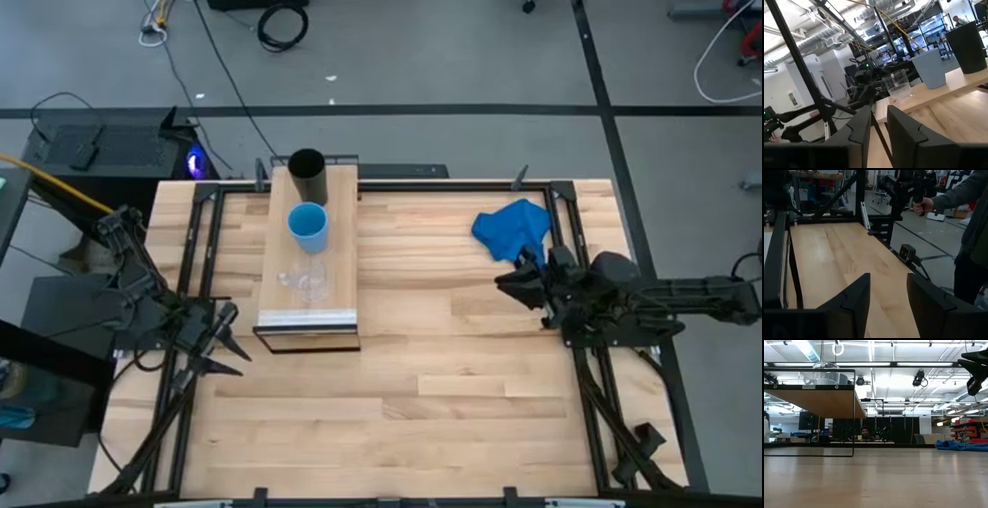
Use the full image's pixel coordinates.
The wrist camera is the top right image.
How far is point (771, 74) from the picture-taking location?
15.158 feet

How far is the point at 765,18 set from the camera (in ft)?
9.336

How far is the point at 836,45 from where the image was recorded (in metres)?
5.152

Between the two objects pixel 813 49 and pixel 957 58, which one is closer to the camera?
pixel 957 58

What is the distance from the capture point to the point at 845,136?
61 mm

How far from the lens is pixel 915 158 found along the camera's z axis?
65 millimetres

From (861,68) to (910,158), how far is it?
66.0cm

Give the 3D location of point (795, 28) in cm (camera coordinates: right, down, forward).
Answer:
(-215.9, -150.4, 393.3)

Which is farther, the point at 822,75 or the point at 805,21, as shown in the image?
the point at 822,75

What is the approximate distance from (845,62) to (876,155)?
4.987 metres

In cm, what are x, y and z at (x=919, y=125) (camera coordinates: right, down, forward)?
(2.1, 2.0, 7.4)

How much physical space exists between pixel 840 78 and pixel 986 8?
4.390 m

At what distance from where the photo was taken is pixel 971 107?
1.819 feet

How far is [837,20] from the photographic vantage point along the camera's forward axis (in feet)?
9.937

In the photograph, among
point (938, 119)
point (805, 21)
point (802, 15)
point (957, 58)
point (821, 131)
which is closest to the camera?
point (957, 58)

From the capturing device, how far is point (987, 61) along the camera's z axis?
489 mm

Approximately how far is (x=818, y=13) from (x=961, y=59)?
4069mm
